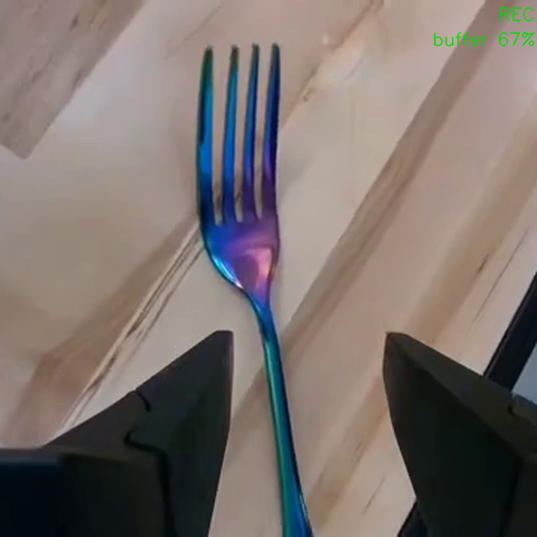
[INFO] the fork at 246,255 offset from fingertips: left 1.8 cm / up 1.1 cm / forward 4.2 cm
